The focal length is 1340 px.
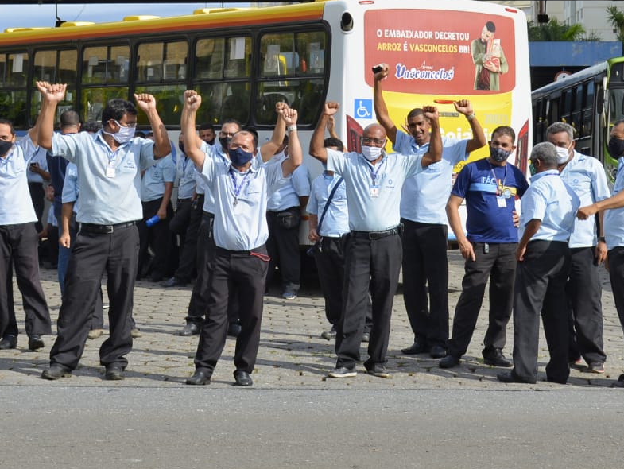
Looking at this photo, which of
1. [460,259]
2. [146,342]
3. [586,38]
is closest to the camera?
[146,342]

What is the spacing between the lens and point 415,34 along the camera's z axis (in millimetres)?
15619

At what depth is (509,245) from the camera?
34.4 ft

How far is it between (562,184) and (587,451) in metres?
3.05

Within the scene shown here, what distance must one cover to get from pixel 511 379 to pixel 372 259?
4.40 ft

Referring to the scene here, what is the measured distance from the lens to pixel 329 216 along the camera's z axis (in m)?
11.4

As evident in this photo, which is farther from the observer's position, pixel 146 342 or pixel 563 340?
pixel 146 342

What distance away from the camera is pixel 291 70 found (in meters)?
16.3

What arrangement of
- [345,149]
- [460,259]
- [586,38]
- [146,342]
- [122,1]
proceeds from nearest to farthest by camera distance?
[146,342]
[345,149]
[460,259]
[122,1]
[586,38]

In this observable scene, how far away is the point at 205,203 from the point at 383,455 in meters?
4.25

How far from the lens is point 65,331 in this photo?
9641mm

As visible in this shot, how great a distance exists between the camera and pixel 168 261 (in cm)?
1679

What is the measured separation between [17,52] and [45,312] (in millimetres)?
10539

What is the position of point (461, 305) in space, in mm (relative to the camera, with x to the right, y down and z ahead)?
(1162, 552, 10399)

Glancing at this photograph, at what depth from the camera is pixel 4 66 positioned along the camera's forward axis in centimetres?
2103

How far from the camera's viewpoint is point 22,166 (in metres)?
11.0

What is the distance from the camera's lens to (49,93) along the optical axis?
9010 mm

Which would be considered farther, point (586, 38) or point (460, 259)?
point (586, 38)

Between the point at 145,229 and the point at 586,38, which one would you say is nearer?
the point at 145,229

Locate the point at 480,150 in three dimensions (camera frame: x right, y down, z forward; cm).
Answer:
(197, -98, 1555)

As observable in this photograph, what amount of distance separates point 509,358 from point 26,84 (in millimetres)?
11672

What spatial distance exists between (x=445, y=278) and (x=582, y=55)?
160 feet

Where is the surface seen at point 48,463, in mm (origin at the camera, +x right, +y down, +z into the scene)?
(-1294, 1123, 6645)
